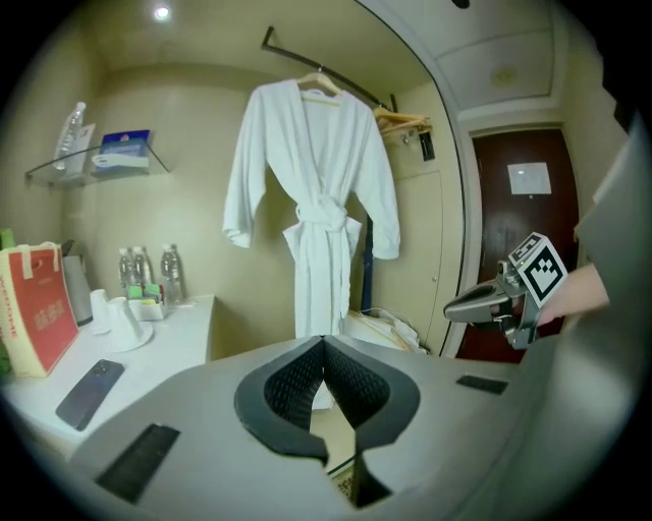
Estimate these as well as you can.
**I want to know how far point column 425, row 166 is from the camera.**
64.1 centimeters

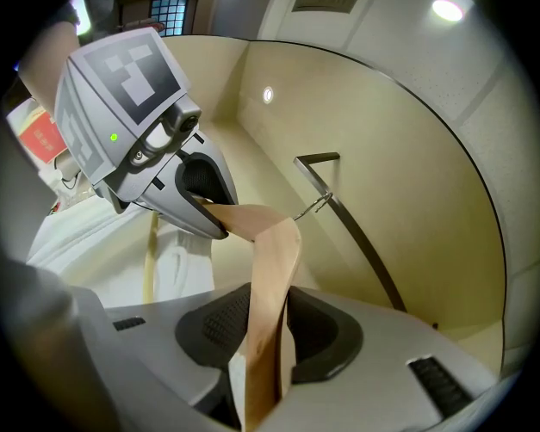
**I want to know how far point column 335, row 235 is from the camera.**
52.2 centimeters

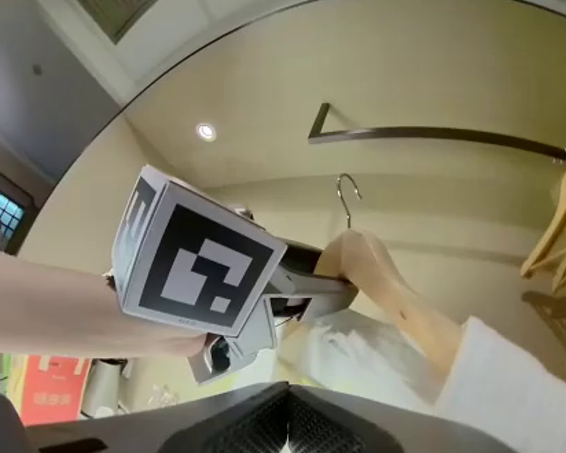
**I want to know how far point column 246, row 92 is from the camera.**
64.5 centimeters

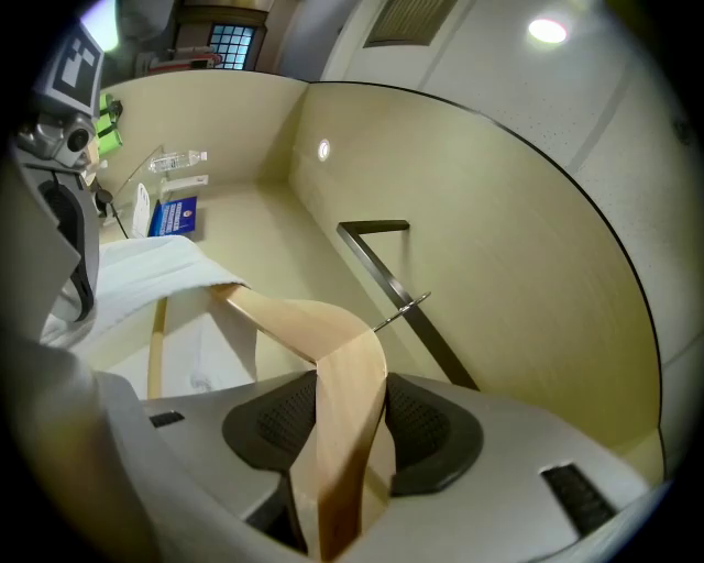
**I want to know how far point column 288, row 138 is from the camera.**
67.6 centimeters

